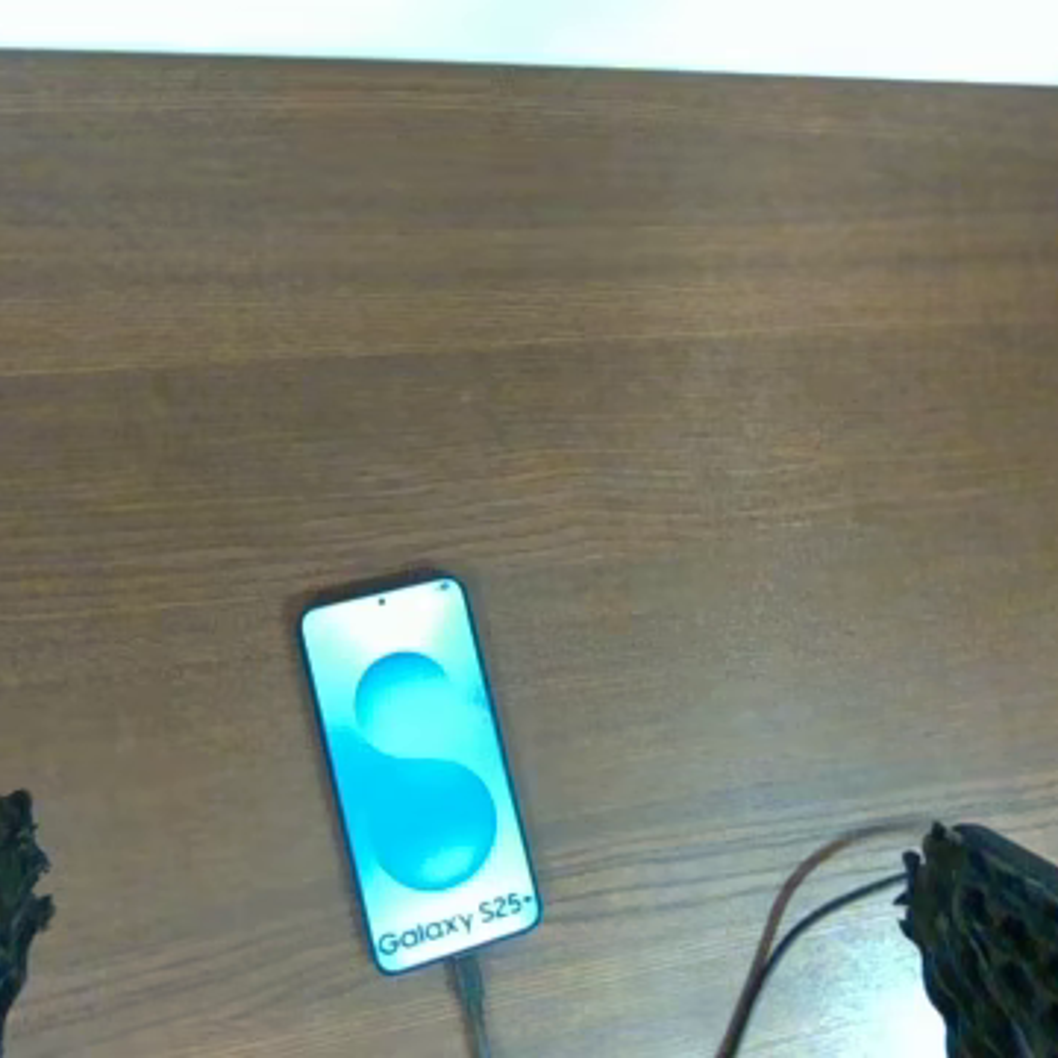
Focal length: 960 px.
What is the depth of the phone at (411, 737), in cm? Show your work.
Actual size ~ 15.9 cm
Edges: (377, 588), (462, 952)
Size in the image = sqrt((462 - 377)**2 + (952 - 588)**2) = 374 px
Distance from the camera = focal length * actual size / size in the image = 960 * 15.9 / 374 = 40.8 cm
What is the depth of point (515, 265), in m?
0.466
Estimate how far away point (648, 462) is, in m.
0.469
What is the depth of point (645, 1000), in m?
0.429
